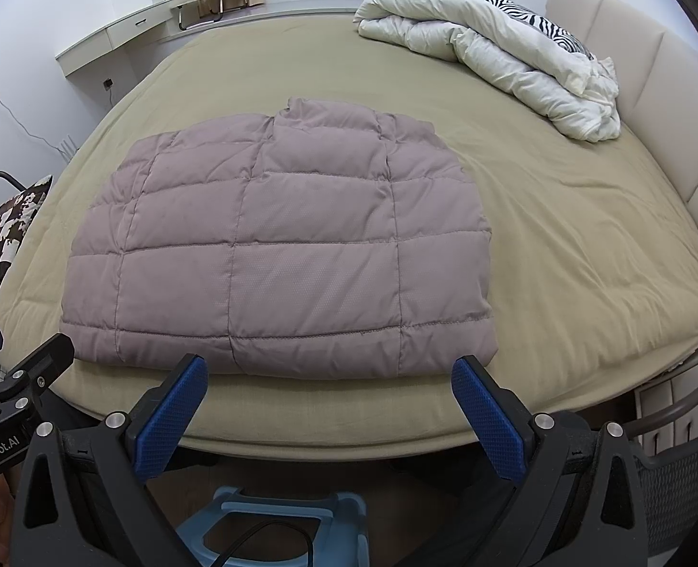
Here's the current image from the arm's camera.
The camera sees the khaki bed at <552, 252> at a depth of 32.9 centimeters.
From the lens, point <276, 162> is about 26.1 centimeters away.
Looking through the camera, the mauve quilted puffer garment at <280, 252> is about 23.5 centimeters away.
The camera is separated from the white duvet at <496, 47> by 55.6 centimeters.
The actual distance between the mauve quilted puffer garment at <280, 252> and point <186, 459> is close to 58.9 centimeters.
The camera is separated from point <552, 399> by 25.7 centimeters.
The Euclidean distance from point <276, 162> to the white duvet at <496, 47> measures 79.4 centimeters.
